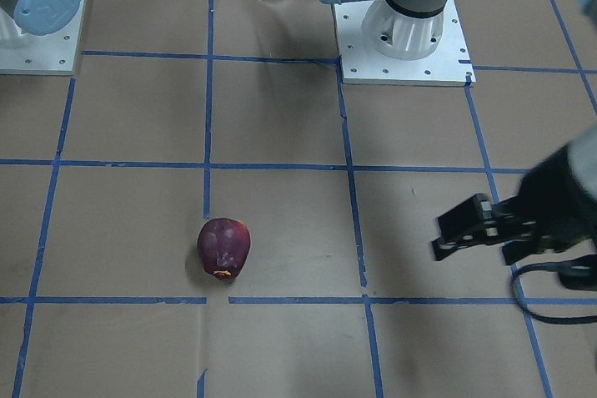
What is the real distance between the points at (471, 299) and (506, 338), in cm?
7.2
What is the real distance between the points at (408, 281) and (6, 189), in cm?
65.0
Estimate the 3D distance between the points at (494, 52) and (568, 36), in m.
0.167
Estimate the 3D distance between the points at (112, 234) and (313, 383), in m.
0.377
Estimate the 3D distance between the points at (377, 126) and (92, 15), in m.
0.590
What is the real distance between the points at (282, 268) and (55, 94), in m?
0.515
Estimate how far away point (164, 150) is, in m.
0.985
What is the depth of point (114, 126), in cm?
100.1
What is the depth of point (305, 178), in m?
0.968
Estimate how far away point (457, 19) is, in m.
1.157
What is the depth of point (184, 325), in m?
0.832
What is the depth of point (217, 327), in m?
0.833
